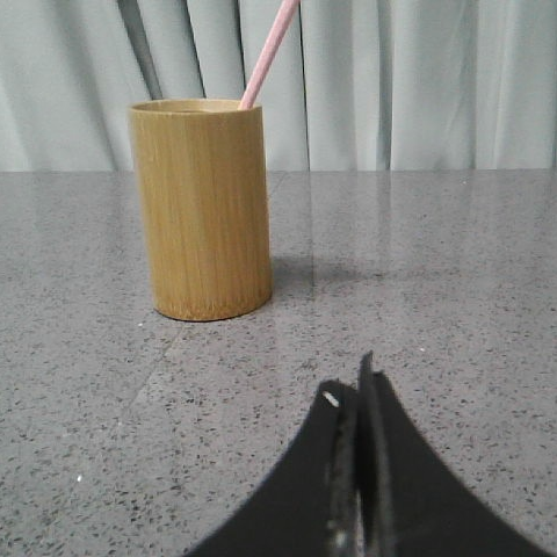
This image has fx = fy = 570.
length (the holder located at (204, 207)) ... 14.8 cm
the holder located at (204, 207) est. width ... 7.5 cm
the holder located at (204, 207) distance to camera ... 33.7 cm
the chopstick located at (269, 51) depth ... 32.8 cm
